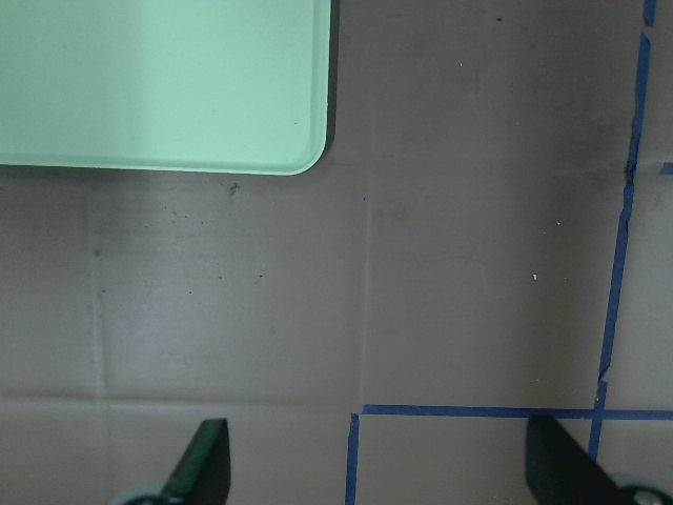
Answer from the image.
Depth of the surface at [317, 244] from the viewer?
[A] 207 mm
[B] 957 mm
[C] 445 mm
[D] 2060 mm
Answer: [C]
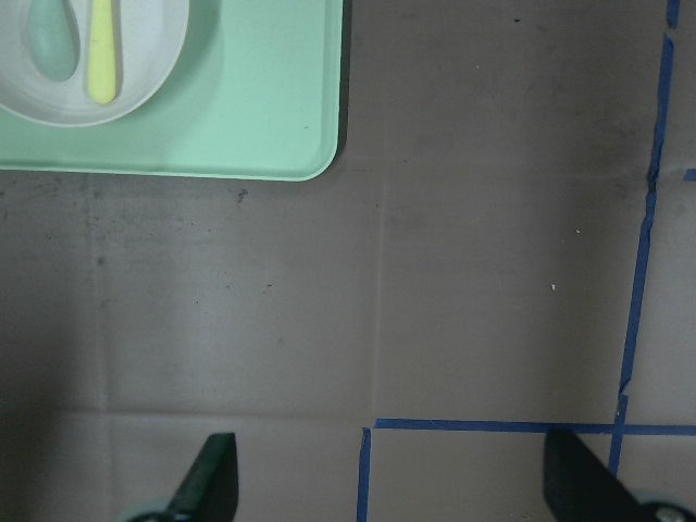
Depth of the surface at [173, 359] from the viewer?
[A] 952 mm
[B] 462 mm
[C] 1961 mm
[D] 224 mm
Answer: [B]
